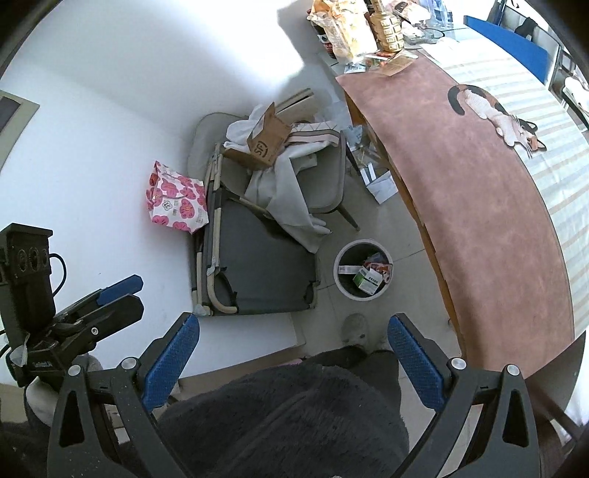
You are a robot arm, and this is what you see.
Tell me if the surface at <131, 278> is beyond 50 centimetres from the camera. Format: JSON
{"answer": false}
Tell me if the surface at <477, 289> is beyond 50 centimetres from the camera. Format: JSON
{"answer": false}
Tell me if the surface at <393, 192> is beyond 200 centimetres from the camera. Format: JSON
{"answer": false}
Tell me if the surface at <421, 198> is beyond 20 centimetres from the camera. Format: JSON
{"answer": true}
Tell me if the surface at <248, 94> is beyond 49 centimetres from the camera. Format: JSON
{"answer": true}
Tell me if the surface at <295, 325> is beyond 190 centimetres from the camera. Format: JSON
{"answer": false}
